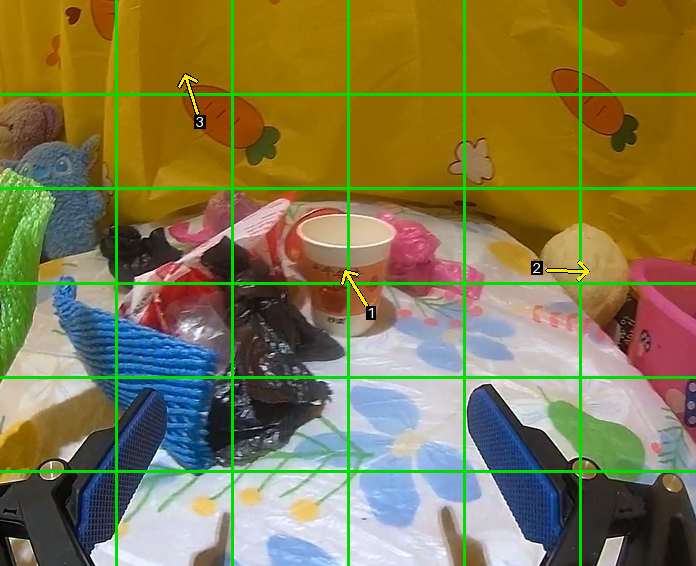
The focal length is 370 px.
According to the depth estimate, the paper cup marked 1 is 26 centimetres from the camera.
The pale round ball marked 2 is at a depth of 40 centimetres.
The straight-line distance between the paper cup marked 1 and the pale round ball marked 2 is 34 centimetres.
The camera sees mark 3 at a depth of 44 centimetres.
